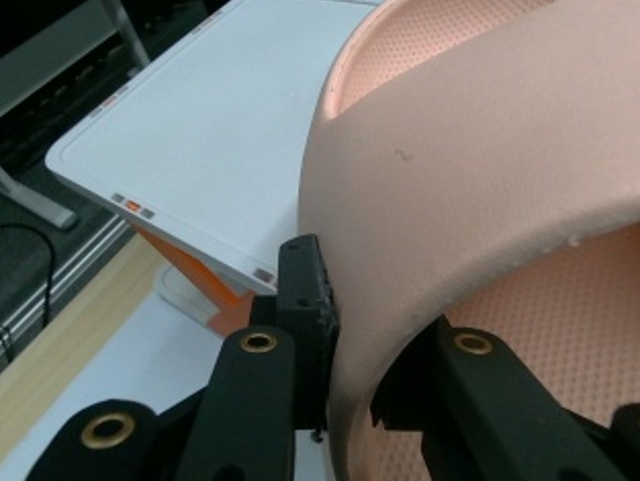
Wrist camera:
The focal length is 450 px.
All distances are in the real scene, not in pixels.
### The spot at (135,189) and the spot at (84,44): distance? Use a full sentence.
The distance of the spot at (135,189) from the spot at (84,44) is about 1.802 m.

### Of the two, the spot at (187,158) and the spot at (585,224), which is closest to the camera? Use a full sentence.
Between the spot at (187,158) and the spot at (585,224), the one more in the foreground is the spot at (585,224).

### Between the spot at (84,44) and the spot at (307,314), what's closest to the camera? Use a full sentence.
The nearer to the camera, of the spot at (84,44) and the spot at (307,314), is the spot at (307,314).

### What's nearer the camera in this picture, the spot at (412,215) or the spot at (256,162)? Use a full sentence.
The nearer to the camera, of the spot at (412,215) and the spot at (256,162), is the spot at (412,215).

